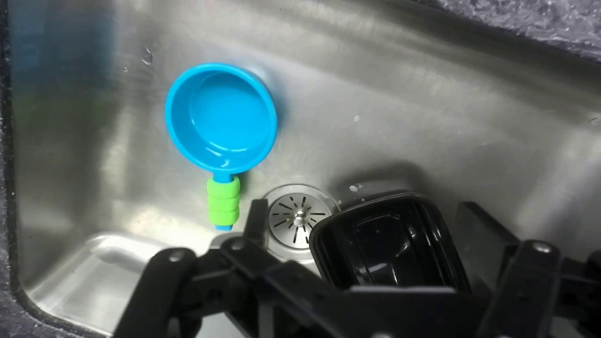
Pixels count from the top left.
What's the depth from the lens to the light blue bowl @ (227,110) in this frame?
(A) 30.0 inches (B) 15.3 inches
B
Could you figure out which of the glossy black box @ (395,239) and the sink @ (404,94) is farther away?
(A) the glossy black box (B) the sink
A
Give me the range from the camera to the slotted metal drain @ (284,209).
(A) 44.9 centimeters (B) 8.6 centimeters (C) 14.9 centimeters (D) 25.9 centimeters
A
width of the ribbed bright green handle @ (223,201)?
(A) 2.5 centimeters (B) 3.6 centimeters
B
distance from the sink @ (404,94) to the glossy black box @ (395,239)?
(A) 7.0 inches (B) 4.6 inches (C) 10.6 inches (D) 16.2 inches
A
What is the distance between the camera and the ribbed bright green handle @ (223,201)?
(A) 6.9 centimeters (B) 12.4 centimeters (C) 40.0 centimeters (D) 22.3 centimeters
C
